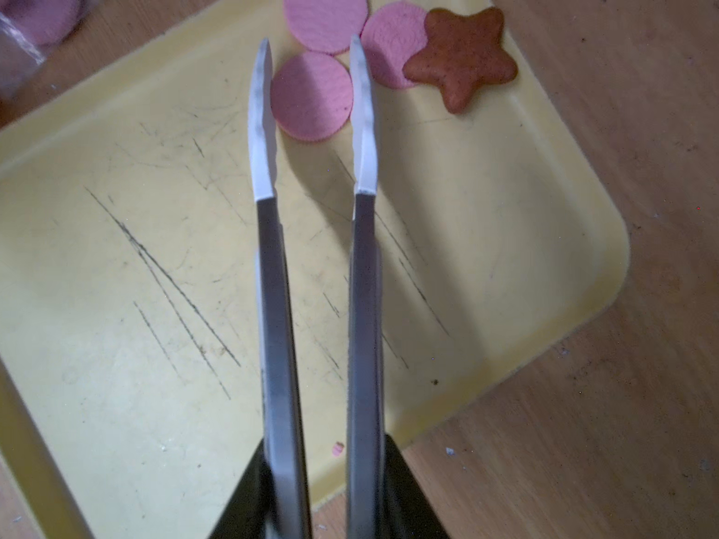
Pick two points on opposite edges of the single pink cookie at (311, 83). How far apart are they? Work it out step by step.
Real size ≈ 4.5 cm
Endpoints: (311, 52), (311, 141)
Size in pixels = 141 − 52 = 89 px
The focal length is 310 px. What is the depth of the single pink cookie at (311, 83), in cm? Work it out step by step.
Distance from the camera = focal length × real size / size in pixels = 310 × 4.5 / 89 = 15.7 cm
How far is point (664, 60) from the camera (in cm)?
17.0
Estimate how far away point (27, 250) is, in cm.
15.6
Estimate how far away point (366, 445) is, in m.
0.074
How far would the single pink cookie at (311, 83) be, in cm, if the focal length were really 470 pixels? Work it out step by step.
Distance from the camera = focal length × real size / size in pixels = 470 × 4.5 / 89 = 23.8 cm
